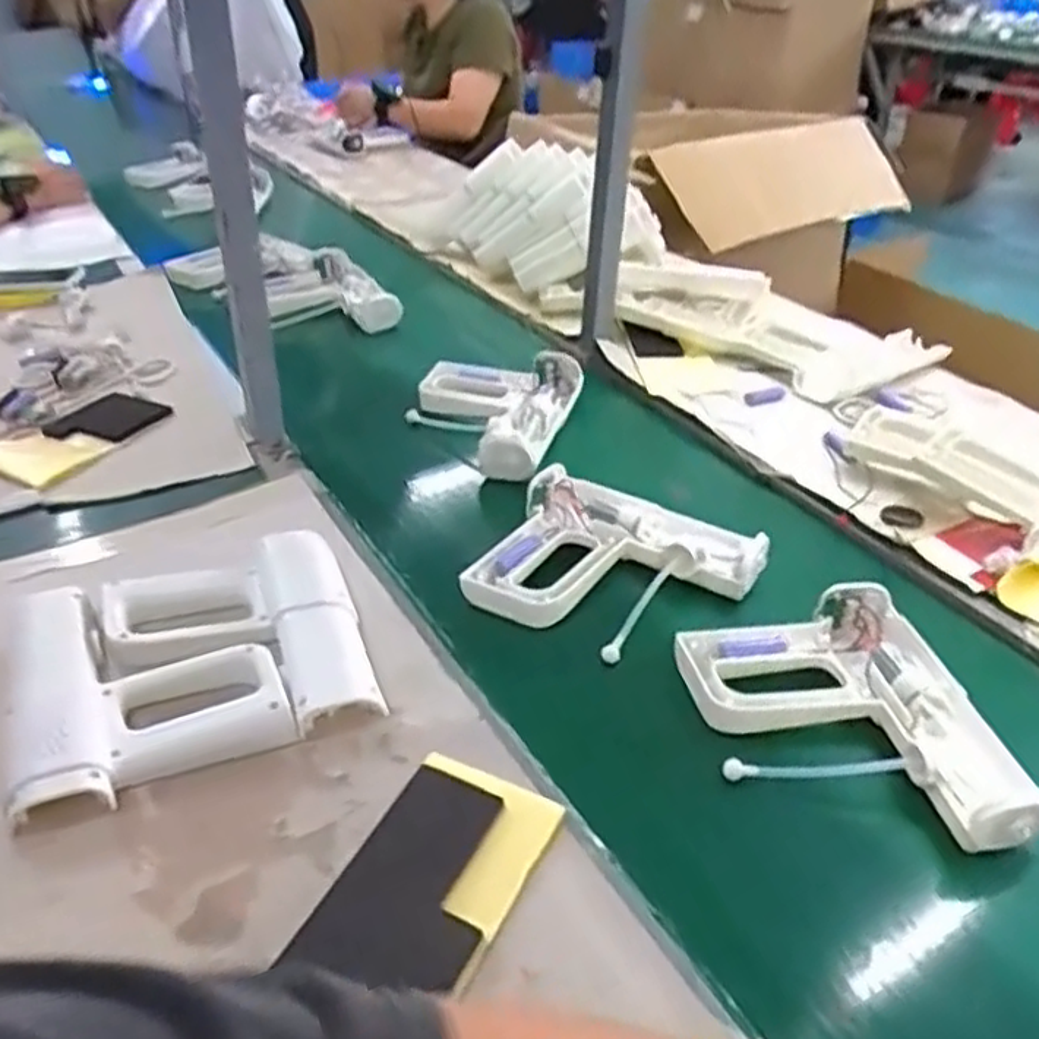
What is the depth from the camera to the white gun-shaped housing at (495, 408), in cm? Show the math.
Opposite edges: (406, 412), (571, 412)
True span parallel to the image plane: about 18.2 cm
Apparent span = 571 - 406 = 165 px
Focal length: about 890 px
Distance from the camera = focal length * true span / apparent span = 890 * 18.2 / 165 = 98.2 cm
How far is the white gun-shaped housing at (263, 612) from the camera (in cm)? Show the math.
Opposite edges: (111, 663), (349, 590)
True span parallel to the image plane: about 18.5 cm
Apparent span = sqrt((349 - 111)^2 + (663 - 590)^2) = 249 px
Distance from the camera = focal length * true span / apparent span = 890 * 18.5 / 249 = 66.1 cm
